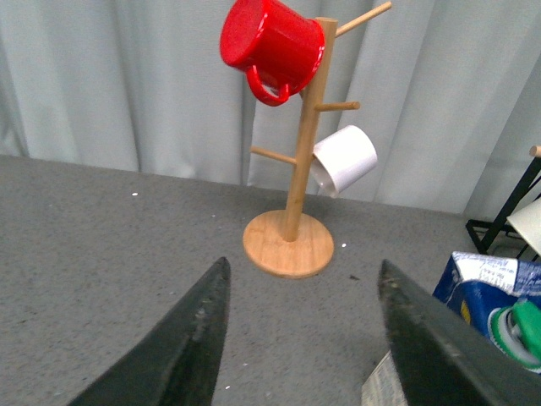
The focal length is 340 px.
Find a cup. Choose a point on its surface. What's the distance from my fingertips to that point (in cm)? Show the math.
Where the fingertips would meet: pixel (304, 269), depth ≈ 10.2 cm
Cup: pixel (347, 156), depth ≈ 39.5 cm
Ahead = object depth - fingertip depth = 39.5 - 10.2 = 29.3 cm
Right of the fingertips ≈ 8.0 cm
Down from the fingertips ≈ -8.0 cm
Distance = √(ahead² + right² + down²) = √(29.3² + 8.0² + (-8.0)²) = 31.4 cm
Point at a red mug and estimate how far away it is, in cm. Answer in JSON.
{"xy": [273, 44], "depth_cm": 27.5}
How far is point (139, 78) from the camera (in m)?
0.519
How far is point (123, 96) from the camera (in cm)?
52.8
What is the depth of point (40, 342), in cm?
33.6
